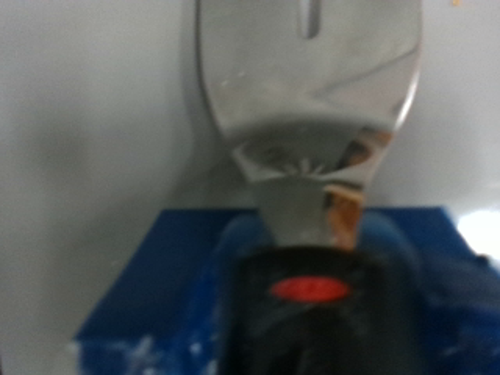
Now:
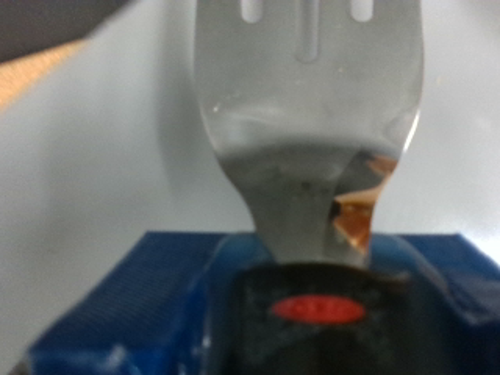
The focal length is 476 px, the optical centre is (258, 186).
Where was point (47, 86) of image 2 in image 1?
out of view
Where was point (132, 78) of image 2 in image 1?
out of view
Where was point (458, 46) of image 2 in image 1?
out of view
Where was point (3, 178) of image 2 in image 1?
out of view
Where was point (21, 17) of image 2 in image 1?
out of view
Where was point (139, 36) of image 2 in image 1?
out of view
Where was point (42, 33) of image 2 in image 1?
out of view
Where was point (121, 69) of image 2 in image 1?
out of view
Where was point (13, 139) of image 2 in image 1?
out of view
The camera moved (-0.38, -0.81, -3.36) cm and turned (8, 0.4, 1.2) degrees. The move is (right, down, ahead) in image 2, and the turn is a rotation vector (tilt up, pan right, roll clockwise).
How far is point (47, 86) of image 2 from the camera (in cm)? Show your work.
In image 1: out of view, so can't triangulate
Depth by eye ≈ 40.0 cm
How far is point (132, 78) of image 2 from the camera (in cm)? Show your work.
In image 1: out of view, so can't triangulate
Depth by eye ≈ 39.4 cm
